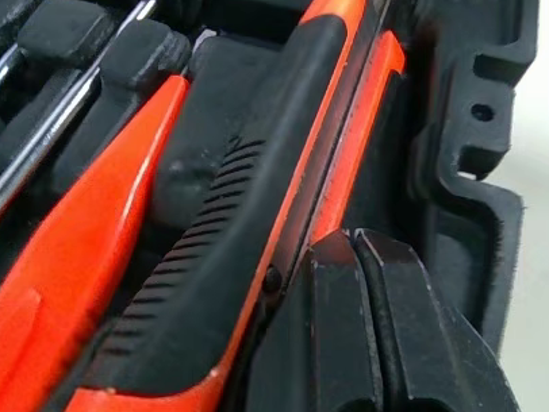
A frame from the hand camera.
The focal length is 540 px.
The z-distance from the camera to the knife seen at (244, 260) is 3.0 inches.
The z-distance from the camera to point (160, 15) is 5.6 inches.
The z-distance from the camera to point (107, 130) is 4.5 inches.
